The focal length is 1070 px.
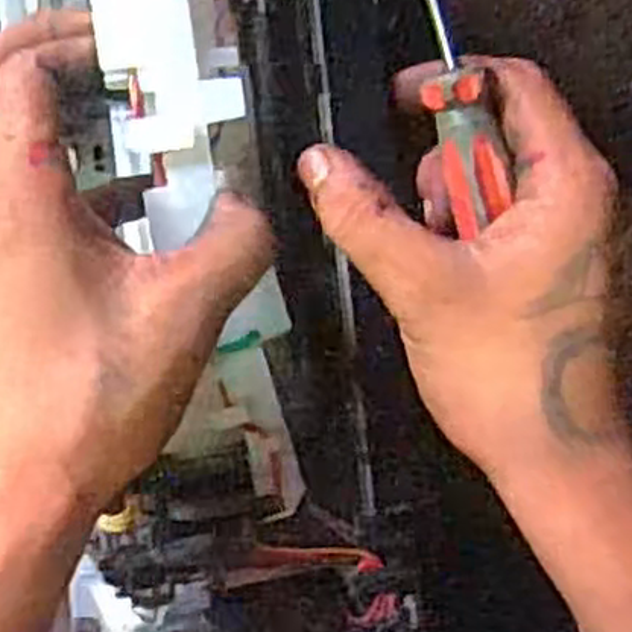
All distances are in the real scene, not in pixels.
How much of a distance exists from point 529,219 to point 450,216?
37 millimetres

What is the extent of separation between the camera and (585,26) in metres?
0.702

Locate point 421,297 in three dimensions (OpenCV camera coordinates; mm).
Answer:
(30, -6, 308)

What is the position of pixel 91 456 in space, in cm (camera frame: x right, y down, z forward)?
(-5.8, 3.6, 27.9)

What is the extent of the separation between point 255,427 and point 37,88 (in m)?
0.120

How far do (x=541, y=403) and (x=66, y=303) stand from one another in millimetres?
133

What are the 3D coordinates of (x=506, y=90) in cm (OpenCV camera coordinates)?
(5.8, -6.9, 32.5)

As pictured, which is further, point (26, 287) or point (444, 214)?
point (444, 214)

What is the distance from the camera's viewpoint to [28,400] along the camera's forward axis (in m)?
0.279

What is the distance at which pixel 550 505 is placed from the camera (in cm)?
30.6

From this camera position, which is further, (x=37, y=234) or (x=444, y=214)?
(x=444, y=214)

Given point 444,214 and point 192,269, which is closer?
point 192,269

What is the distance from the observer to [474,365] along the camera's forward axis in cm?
30.7

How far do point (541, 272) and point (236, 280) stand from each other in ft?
0.281

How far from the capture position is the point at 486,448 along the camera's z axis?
1.019 ft

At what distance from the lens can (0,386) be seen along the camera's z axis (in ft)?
0.921

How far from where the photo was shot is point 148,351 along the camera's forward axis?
281mm

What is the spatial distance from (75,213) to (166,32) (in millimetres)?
61

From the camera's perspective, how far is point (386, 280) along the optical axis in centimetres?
31.1

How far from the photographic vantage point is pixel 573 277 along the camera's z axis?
0.301 m

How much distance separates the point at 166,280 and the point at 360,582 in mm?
258
